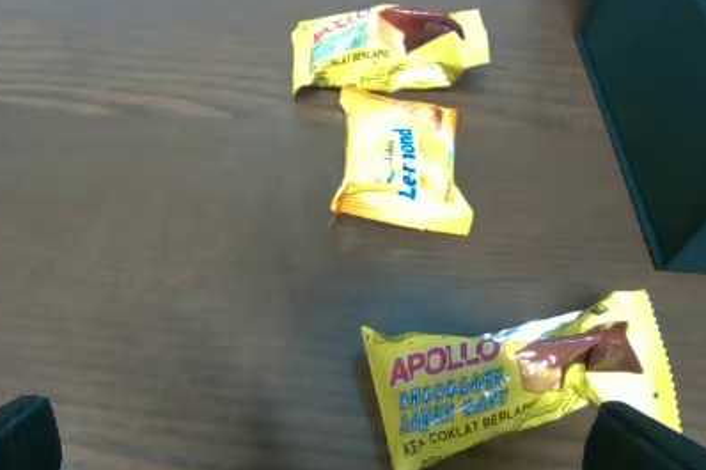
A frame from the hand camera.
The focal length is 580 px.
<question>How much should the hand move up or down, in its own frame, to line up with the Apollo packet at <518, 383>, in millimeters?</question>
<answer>Down 54 millimeters</answer>
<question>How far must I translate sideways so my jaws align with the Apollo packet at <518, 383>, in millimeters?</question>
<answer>Right 65 millimeters</answer>
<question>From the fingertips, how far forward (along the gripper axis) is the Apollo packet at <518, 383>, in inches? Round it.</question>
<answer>3 inches</answer>
